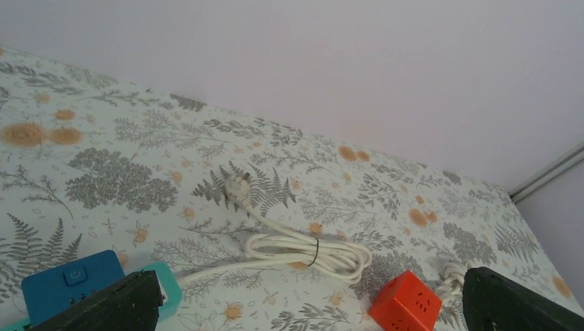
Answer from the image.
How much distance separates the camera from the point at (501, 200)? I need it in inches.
Approximately 30.9 in.
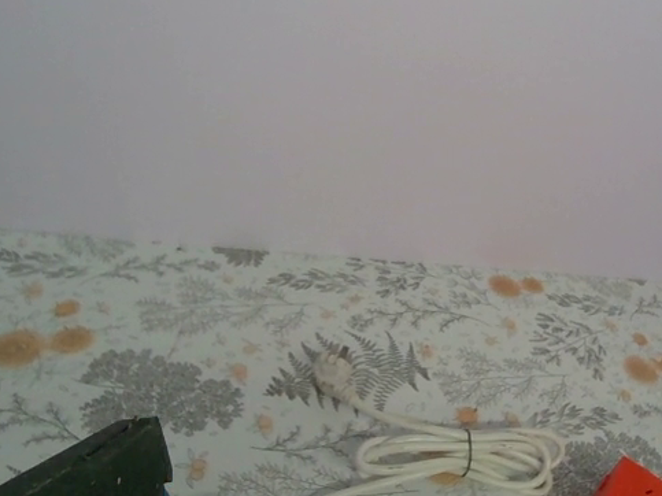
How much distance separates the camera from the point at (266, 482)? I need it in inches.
Approximately 18.3 in.
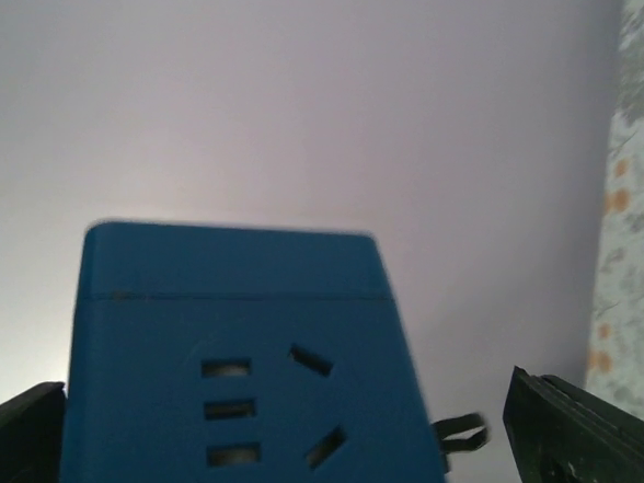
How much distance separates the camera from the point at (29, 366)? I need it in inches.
Approximately 28.1 in.
